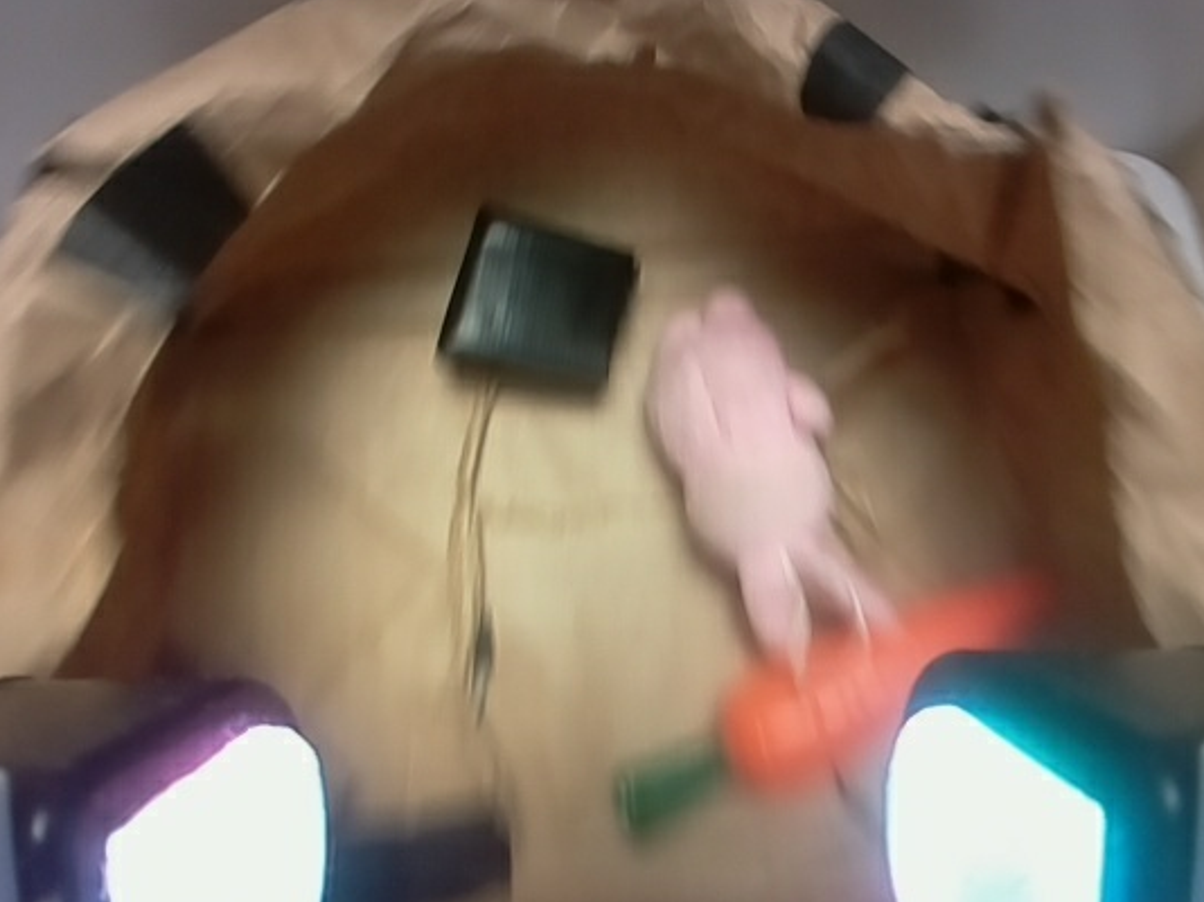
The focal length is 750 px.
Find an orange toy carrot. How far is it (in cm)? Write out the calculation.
Location: (792, 731)
Edges: (619, 796), (1045, 616)
Apparent size = √((1045 − 619)² + (796 − 616)²) = 462 px
Physical size ≈ 12.3 cm
Depth = focal length × physical size ÷ apparent size = 750 × 12.3 ÷ 462 = 20.0 cm
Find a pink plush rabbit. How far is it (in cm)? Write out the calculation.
Location: (740, 422)
Edges: (696, 311), (826, 624)
Apparent size = √((826 − 696)² + (624 − 311)²) = 339 px
Physical size ≈ 9.6 cm
Depth = focal length × physical size ÷ apparent size = 750 × 9.6 ÷ 339 = 21.2 cm
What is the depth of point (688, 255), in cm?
23.4
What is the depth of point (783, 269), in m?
0.232
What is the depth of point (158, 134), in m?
0.143
